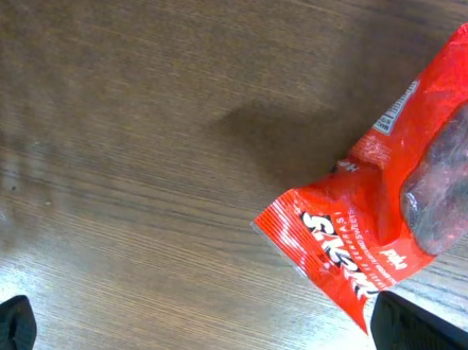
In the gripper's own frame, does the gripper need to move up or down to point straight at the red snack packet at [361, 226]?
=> down
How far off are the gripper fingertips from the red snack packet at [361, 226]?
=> 11.9 cm
